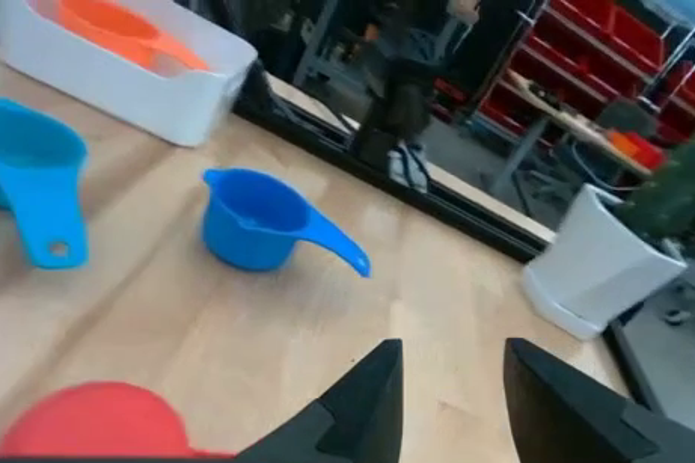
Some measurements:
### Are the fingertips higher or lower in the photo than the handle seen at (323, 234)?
lower

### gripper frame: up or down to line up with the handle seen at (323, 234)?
down

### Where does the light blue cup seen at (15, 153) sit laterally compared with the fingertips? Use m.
left 0.272 m

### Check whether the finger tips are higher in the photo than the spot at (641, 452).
yes

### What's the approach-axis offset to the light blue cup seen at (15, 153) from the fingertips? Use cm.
23.4 cm

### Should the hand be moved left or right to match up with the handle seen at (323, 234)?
left

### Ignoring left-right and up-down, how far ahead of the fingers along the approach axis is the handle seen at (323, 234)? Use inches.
10.6 in

